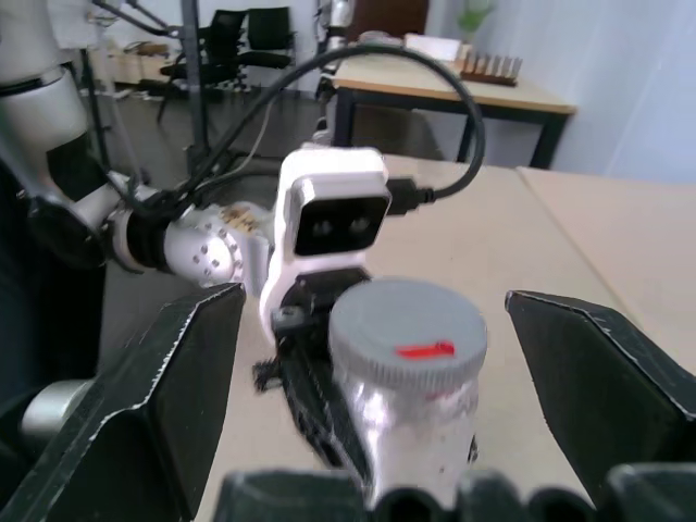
How much greater is the camera distance to pixel x=312, y=199 than to the lid at x=408, y=331?
=> About 0.050 metres.
What's the camera's distance to pixel x=188, y=505?
=> About 0.066 metres.
distance camera pixel x=144, y=442
=> About 0.059 metres.
